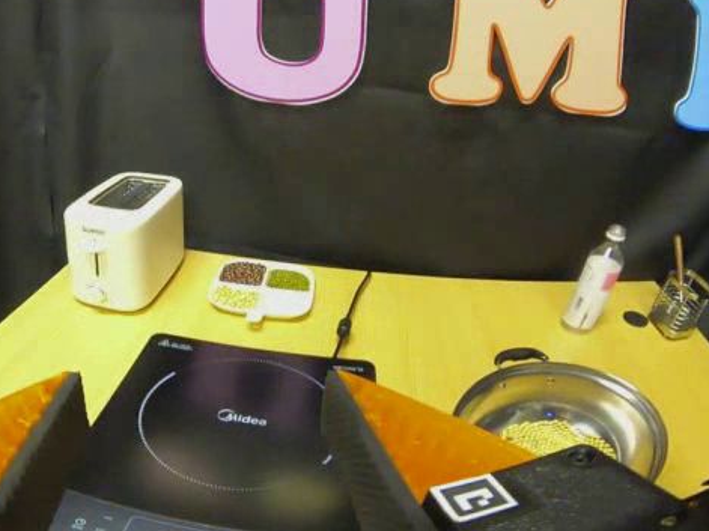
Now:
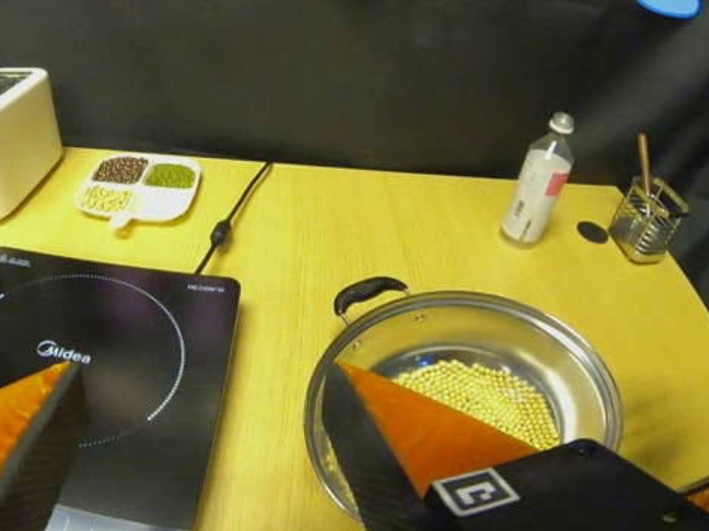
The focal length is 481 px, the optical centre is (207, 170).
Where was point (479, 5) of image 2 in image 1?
[552, 135]
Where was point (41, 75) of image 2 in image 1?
[177, 184]
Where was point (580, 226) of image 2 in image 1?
[625, 315]
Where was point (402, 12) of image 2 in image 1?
[491, 143]
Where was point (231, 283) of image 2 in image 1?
[367, 365]
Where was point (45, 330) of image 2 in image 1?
[222, 401]
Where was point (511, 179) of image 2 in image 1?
[571, 281]
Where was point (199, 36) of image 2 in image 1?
[322, 158]
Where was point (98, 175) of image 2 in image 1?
[224, 276]
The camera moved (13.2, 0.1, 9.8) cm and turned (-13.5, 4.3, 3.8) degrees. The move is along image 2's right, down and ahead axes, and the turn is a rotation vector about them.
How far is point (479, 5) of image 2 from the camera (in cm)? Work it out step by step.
Match in image 1: (552, 135)
Lens distortion: too large to triangulate
Depth ≈ 52.9 cm
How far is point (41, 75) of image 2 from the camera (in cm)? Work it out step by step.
Match in image 1: (177, 184)
Lens distortion: too large to triangulate
Depth ≈ 66.3 cm
